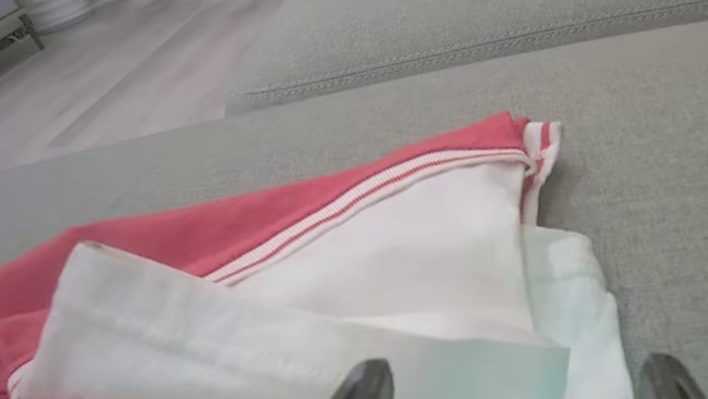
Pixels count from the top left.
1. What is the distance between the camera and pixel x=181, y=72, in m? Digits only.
2.074
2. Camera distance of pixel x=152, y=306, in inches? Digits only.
6.4
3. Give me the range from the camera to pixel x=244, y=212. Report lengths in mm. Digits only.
221
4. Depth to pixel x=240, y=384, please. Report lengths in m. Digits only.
0.146
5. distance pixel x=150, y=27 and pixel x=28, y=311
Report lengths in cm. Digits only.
271.3
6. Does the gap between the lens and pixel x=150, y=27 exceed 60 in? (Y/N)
Y
